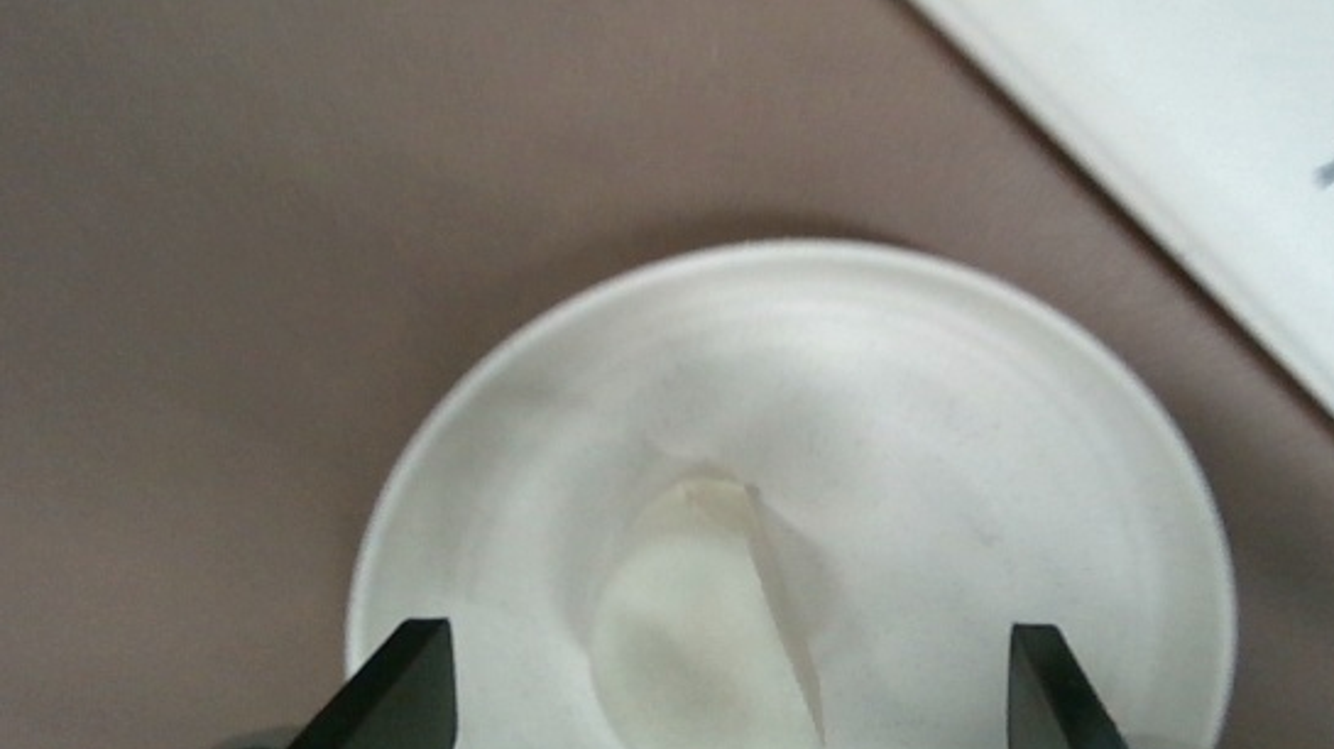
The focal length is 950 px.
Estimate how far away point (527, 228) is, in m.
0.214
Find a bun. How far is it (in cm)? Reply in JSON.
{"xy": [711, 642], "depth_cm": 20.4}
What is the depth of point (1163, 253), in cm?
22.2
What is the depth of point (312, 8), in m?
0.201
